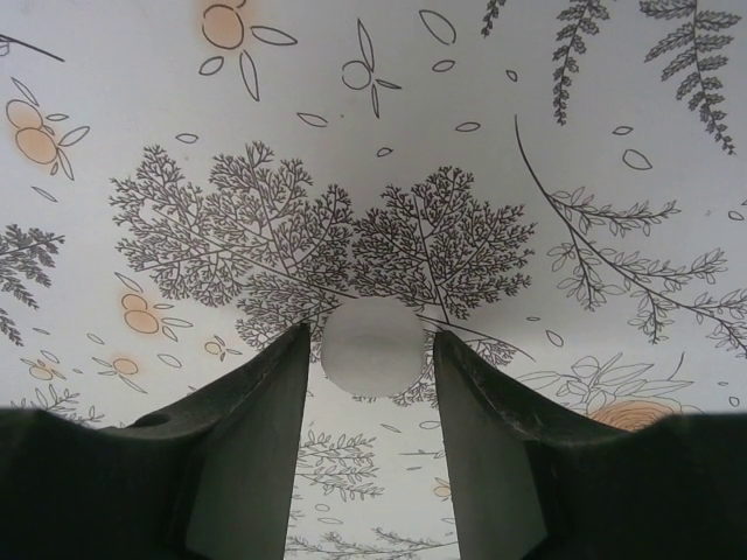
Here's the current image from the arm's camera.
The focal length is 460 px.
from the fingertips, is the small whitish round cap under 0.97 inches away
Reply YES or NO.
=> YES
